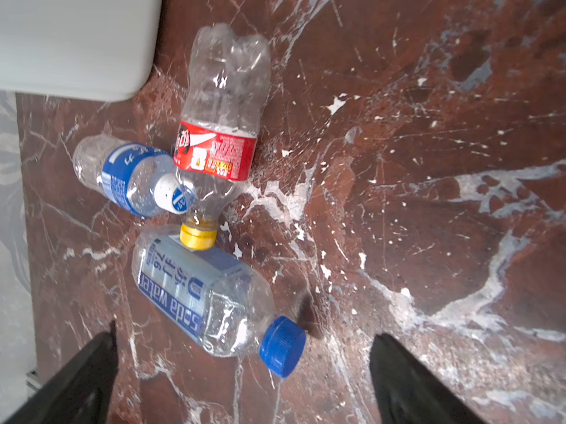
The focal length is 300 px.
(1) Distance, please: fingertips to the point seen at (x=166, y=193). I need it in centimeters. Roughly is fine. Tell me briefly.
Solution: It's 18cm.
(2) What's the approach distance from the fingertips to the blue cap seen at (x=283, y=347), in centimeters? Roughly is fine. Tell me briefly.
Solution: Around 6cm forward.
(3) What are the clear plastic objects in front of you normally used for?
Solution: They are bottles, normally used for holding drinks.
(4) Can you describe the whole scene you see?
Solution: Three clear plastic bottles lie close together on a reddish-brown surface with pale marble-like veins. One has a red label and a yellow cap, while the other two have blue labels. Part of a smooth white object shows in the top left corner, and my dark, blurry gripper fingers are at the bottom edge.
